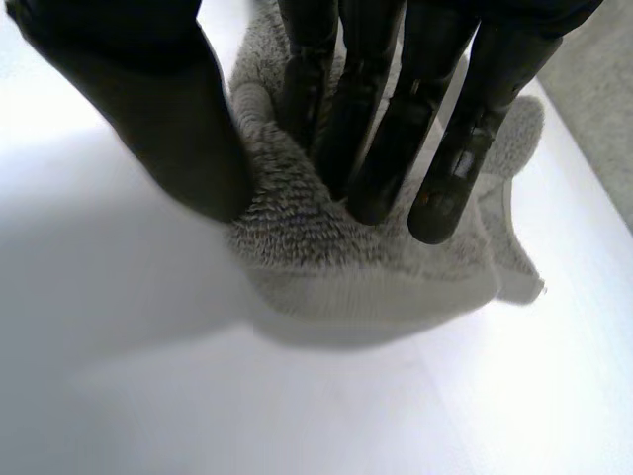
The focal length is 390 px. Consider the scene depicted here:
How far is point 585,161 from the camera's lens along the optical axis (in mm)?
561

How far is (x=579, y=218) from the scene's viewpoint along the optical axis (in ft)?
1.542

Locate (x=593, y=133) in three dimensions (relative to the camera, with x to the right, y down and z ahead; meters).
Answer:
(0.408, -0.147, 0.561)

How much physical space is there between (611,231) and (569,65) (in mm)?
255

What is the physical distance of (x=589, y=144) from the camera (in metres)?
0.566

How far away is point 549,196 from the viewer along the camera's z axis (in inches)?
18.01

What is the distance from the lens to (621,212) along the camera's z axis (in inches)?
21.49

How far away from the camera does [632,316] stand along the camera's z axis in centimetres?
40.6

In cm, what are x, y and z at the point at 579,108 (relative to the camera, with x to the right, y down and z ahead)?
(39.3, -18.6, 57.0)

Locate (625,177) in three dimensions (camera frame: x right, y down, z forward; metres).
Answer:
(0.439, -0.079, 0.542)

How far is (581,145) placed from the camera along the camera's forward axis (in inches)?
22.56

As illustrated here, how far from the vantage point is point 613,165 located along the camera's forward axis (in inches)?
21.63

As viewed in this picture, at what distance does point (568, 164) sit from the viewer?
51.9 centimetres
